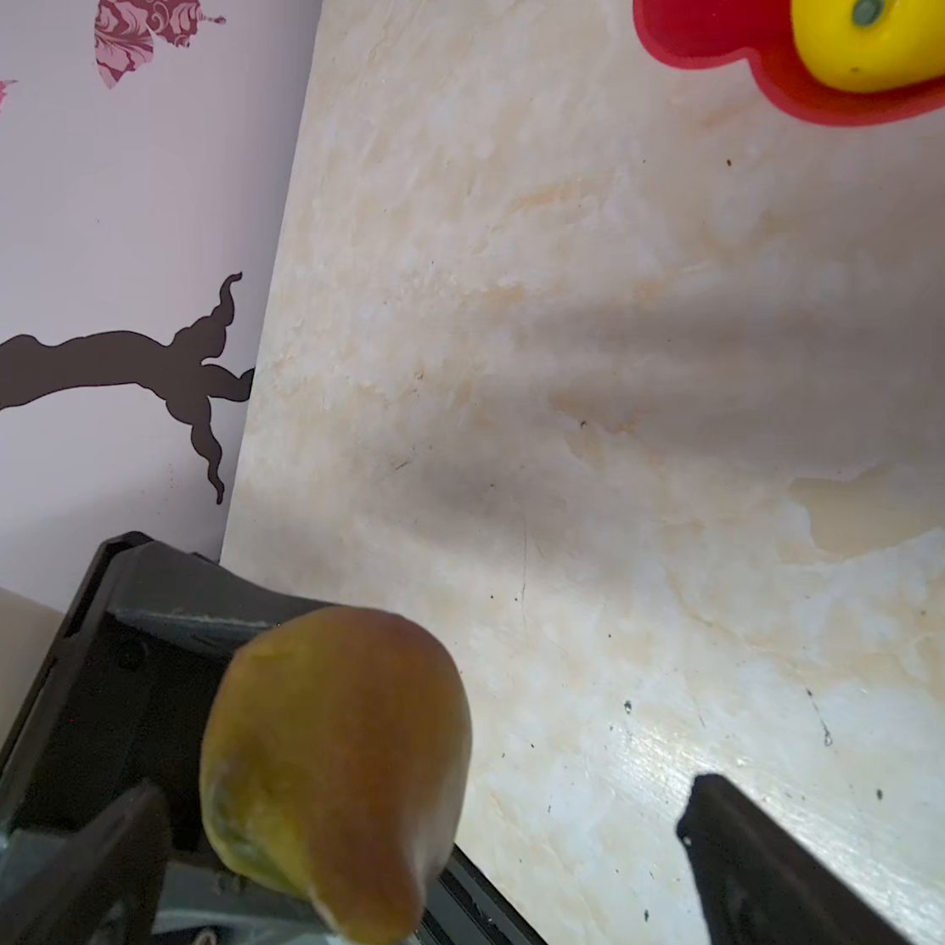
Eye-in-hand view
the brown-green fig left-right relation to gripper = left
camera range to the brown-green fig = 0.10 m
